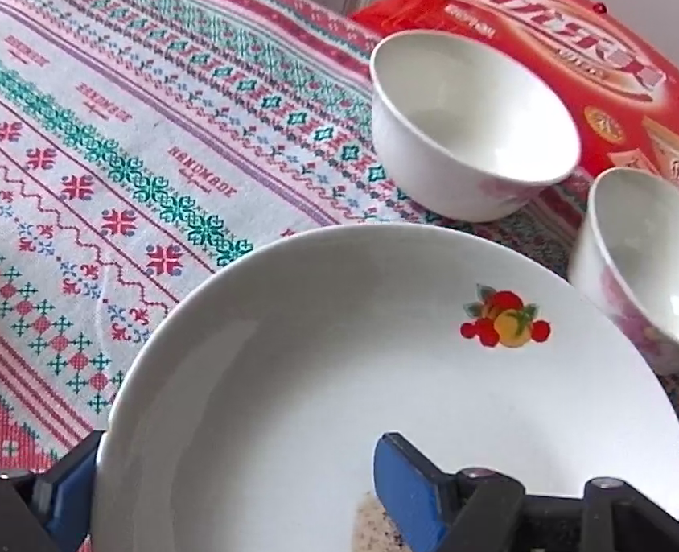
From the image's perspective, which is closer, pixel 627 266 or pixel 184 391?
pixel 184 391

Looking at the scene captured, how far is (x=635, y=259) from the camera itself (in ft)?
1.004

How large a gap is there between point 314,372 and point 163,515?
0.059 meters

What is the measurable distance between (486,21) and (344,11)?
44.6 centimetres

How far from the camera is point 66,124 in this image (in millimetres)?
271

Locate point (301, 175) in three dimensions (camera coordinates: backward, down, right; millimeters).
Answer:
(-288, -49, -18)

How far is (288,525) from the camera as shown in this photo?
145 mm

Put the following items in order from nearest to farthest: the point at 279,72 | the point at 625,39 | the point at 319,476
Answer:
the point at 319,476, the point at 279,72, the point at 625,39

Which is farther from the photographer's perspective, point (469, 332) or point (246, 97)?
point (246, 97)

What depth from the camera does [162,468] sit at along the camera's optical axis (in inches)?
5.26

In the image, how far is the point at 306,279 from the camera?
6.75 inches

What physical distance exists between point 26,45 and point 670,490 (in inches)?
14.71

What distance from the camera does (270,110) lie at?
0.312 meters

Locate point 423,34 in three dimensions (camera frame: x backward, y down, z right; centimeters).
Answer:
(-30.1, -12.8, 4.8)

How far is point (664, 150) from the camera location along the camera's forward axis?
445mm

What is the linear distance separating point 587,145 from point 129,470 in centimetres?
38.5

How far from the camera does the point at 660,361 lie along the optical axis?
0.803 ft

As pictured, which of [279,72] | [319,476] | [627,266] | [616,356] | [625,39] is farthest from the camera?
[625,39]

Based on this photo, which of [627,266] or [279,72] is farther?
[279,72]

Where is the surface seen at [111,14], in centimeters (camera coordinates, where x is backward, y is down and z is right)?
(-33.4, -16.8, -13.8)

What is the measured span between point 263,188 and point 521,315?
0.464 ft

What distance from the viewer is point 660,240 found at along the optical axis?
0.300 metres

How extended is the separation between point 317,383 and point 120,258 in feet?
0.376
